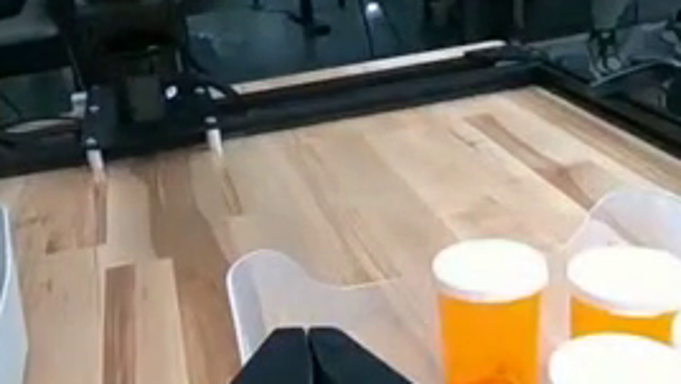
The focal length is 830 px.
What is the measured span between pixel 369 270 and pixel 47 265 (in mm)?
218

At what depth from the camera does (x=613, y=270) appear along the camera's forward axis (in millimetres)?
337

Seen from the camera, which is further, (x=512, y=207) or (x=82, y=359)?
(x=512, y=207)

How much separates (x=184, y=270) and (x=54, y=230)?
13.9 cm

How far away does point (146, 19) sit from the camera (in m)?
0.689

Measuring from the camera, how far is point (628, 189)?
21.54 inches

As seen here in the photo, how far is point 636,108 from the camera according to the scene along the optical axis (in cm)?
67.5

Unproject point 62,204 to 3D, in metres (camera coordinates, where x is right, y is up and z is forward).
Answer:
(-0.222, -0.010, 0.636)

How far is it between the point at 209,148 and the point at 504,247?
1.370 ft

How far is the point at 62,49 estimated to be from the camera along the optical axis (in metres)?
1.050

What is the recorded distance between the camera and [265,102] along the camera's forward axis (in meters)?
0.793

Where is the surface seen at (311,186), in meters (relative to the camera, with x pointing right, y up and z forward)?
(-0.024, 0.004, 0.626)

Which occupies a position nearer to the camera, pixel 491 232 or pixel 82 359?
pixel 82 359

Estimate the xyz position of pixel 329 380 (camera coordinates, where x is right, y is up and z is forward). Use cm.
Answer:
(-0.1, -2.0, 8.7)

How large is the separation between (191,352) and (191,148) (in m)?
0.331

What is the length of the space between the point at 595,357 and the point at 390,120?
490 millimetres

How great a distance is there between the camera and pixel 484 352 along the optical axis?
0.338 m

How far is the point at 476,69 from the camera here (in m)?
0.814

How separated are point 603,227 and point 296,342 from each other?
0.436 meters

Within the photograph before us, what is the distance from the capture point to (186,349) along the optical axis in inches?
17.02
